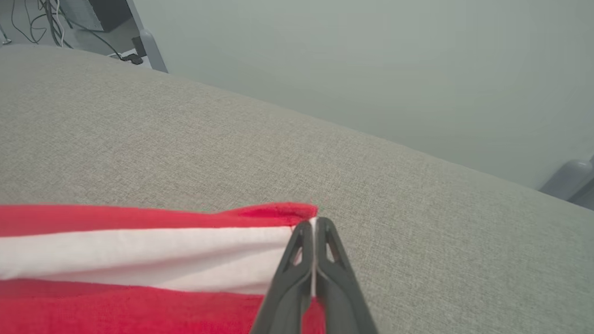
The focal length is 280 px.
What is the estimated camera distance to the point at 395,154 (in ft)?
0.884

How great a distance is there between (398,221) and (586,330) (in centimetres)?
12.7

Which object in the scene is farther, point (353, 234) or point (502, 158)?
point (502, 158)

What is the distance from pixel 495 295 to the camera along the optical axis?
0.157m

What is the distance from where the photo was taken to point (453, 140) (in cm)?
54.6

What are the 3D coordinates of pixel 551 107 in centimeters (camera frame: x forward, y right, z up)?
(43.1, 40.8, 9.6)

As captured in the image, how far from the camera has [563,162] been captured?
465 mm

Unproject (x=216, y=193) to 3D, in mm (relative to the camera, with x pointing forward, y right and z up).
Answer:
(236, -68, -23)

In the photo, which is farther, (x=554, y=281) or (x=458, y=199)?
(x=458, y=199)

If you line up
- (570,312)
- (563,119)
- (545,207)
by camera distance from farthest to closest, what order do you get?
(563,119) → (545,207) → (570,312)

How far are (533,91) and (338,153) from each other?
15.22 inches

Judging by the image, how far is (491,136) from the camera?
0.505m

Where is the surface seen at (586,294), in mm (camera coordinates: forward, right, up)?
(153, 185, -80)

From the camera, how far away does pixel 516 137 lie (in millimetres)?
484

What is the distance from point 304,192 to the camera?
0.234 metres

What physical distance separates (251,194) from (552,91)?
0.493 metres

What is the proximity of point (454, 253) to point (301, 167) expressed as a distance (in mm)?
143

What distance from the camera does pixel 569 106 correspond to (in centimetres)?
41.6

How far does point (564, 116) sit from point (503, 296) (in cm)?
43.6

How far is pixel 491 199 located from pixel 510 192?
0.82 inches

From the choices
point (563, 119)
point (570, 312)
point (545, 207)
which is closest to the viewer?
point (570, 312)

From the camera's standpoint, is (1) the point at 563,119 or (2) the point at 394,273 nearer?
(2) the point at 394,273

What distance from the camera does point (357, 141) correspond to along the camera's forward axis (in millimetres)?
285
